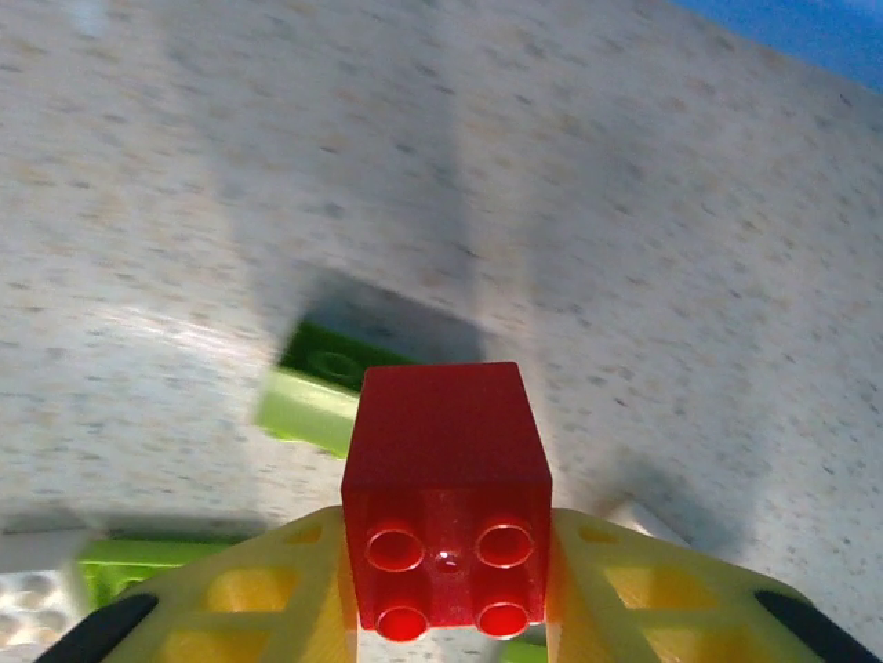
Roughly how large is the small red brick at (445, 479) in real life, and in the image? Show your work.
True span: about 4.7 cm
Edge pixels: (442, 365), (451, 627)
Apparent span = sqrt((451 - 442)^2 + (627 - 365)^2) = 262 px
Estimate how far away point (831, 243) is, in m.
0.160
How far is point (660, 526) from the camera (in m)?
0.184
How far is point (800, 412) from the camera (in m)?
0.183
